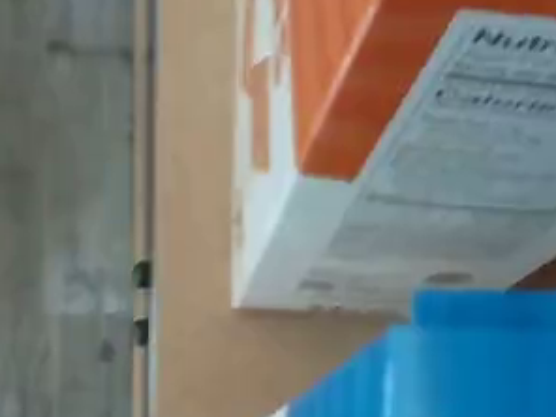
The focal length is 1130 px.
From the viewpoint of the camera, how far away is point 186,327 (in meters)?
0.34

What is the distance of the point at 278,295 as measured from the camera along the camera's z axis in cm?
31.8

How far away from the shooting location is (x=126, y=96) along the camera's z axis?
1128mm

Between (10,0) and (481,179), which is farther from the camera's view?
(10,0)

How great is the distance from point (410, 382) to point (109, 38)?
1054mm

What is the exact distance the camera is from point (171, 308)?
0.34 meters

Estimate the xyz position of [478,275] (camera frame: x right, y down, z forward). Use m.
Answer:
(0.051, 0.017, 0.285)

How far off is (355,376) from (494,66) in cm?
5.2

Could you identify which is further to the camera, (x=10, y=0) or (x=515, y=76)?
(x=10, y=0)

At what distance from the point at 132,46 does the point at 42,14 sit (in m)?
0.09

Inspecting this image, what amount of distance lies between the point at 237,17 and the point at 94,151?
0.76 metres

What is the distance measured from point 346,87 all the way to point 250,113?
119 millimetres

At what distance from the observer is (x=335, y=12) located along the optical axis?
0.17 m

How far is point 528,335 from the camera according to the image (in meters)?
0.12

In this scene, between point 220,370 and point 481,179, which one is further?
point 220,370

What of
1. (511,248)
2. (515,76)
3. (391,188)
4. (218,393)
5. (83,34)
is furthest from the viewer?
(83,34)

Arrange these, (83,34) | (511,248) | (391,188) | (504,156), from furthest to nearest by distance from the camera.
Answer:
(83,34)
(511,248)
(391,188)
(504,156)

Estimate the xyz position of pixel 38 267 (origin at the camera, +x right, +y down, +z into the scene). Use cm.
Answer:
(-22.2, 5.5, 106.5)

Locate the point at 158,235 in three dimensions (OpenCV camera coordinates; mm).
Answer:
(-36, 8, 344)

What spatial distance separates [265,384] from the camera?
334 mm

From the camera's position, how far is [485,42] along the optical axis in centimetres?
15.7

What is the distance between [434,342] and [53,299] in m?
0.96

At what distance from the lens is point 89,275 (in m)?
1.07
